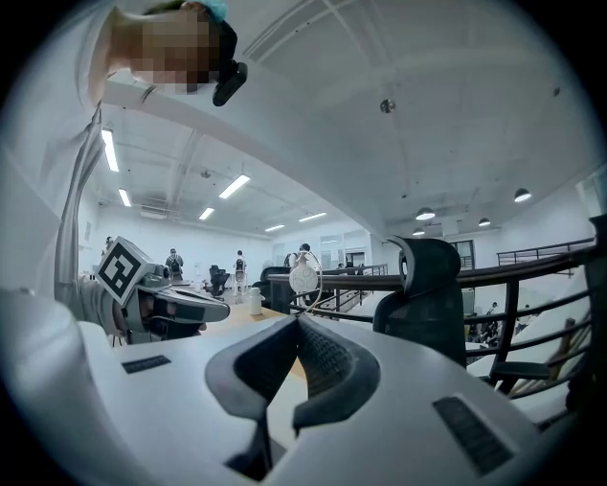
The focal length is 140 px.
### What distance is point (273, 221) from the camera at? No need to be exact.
20 ft

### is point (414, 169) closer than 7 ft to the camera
no

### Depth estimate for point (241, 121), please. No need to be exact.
3 ft

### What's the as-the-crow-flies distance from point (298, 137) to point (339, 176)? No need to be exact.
4 ft

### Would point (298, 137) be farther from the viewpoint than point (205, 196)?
no

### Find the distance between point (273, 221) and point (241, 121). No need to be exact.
17 ft

